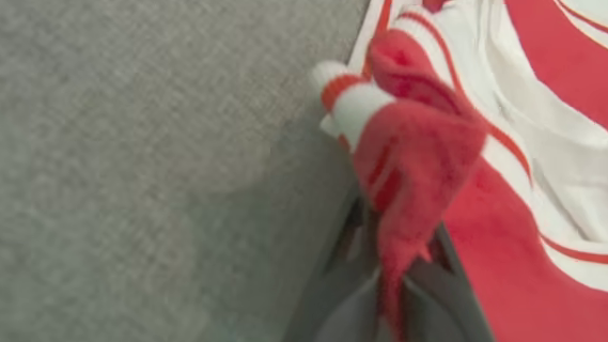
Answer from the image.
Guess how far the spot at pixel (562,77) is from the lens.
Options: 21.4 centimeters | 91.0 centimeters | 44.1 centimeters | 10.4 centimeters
21.4 centimeters
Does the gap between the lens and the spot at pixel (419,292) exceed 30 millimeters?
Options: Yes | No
Yes
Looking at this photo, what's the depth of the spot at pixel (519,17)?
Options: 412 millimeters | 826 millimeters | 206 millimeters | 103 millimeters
206 millimeters
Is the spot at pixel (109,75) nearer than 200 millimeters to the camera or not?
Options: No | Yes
Yes
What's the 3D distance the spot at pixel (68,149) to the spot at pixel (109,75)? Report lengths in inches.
0.7 inches
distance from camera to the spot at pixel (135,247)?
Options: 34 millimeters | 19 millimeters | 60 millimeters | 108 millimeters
108 millimeters
